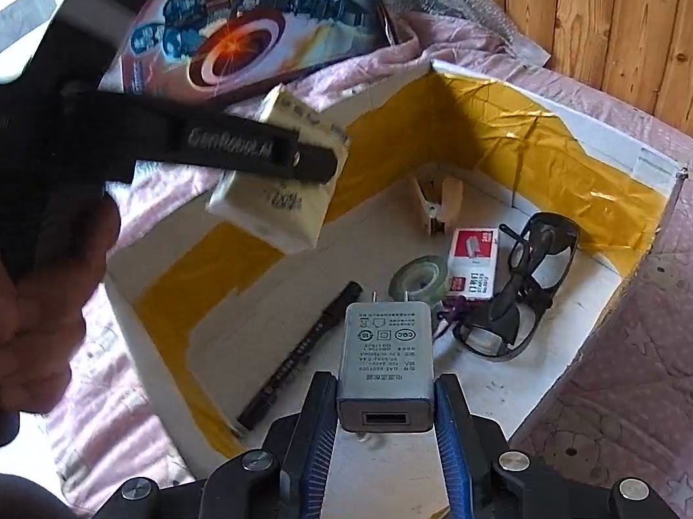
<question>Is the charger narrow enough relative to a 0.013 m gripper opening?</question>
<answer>Nope.</answer>
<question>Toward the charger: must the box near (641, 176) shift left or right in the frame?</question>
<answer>Left.</answer>
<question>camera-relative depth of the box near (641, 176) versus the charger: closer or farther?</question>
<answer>Farther.</answer>
